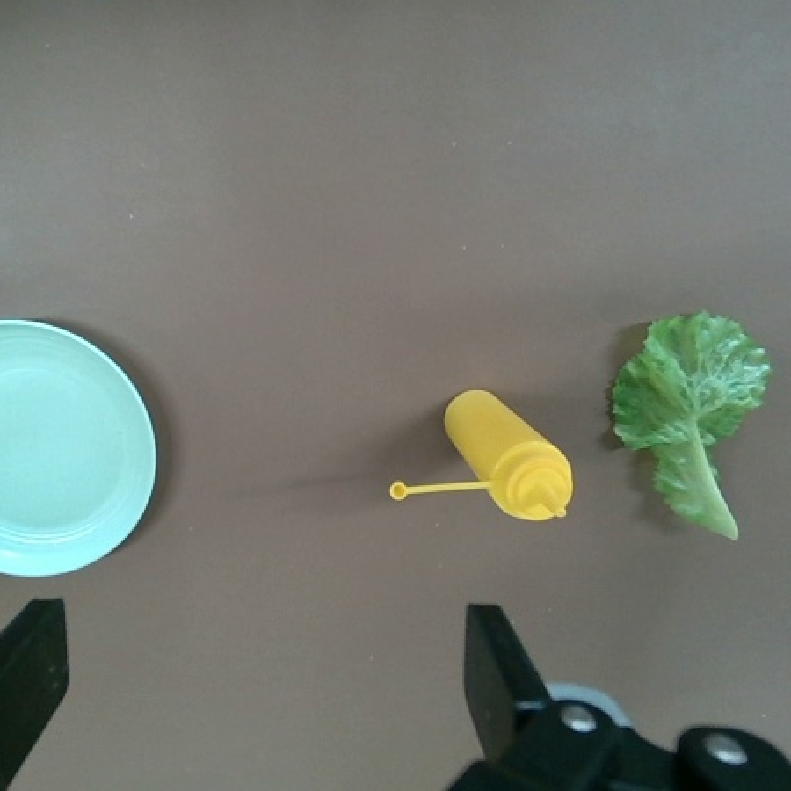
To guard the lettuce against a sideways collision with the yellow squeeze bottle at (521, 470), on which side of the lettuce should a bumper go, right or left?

Left

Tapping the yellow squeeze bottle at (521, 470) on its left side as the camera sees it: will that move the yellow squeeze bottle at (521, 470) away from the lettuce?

No

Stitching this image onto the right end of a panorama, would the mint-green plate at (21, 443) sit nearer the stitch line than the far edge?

Yes

